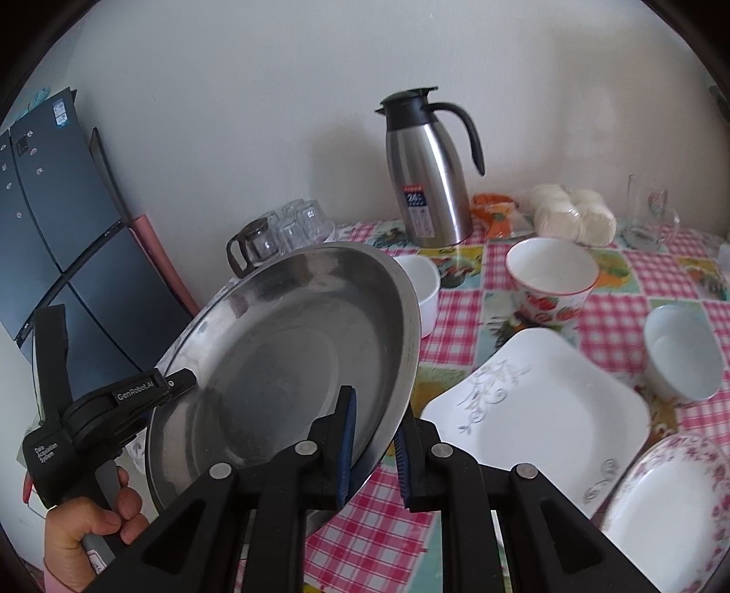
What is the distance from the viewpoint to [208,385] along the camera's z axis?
0.707ft

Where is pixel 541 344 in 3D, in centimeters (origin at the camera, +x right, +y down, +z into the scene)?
(16.4, 2.2, 23.2)

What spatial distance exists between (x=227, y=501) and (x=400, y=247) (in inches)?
19.53

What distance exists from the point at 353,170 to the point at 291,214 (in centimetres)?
18.0

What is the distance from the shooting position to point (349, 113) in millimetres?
490

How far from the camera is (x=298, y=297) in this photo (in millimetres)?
223

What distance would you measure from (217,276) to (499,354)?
1248 mm

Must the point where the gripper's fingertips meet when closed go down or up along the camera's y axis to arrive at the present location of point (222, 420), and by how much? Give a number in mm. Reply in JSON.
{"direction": "down", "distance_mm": 41}

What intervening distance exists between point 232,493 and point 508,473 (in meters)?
0.079

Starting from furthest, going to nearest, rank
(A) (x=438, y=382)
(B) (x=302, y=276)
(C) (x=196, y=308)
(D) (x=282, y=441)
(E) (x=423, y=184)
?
(C) (x=196, y=308) → (E) (x=423, y=184) → (A) (x=438, y=382) → (B) (x=302, y=276) → (D) (x=282, y=441)

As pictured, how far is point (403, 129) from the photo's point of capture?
1.173 ft

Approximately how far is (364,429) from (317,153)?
665 mm

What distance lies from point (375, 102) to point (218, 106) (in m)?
0.489

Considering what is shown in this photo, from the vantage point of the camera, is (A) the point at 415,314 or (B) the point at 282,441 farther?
(B) the point at 282,441

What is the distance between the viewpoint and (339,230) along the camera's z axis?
0.667 metres

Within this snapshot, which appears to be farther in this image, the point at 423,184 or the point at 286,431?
the point at 423,184

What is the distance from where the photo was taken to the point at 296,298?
224 millimetres

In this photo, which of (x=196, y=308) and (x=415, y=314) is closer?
(x=415, y=314)

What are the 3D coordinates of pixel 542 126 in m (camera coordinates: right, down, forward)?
(0.331, -0.375, 0.362)

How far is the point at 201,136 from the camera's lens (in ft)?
2.085

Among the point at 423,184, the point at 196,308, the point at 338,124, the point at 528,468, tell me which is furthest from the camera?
the point at 196,308

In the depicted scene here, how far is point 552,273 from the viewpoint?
11.85 inches

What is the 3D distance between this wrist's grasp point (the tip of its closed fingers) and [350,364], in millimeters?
35

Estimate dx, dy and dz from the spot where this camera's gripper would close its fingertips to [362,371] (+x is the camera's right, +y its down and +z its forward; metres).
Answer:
(-0.005, -0.009, 0.023)

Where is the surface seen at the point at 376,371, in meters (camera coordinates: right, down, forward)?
(0.004, 0.027, 0.146)

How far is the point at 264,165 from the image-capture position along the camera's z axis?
0.659 meters

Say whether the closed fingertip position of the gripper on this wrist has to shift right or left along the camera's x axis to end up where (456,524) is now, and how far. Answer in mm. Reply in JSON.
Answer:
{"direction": "right", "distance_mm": 18}
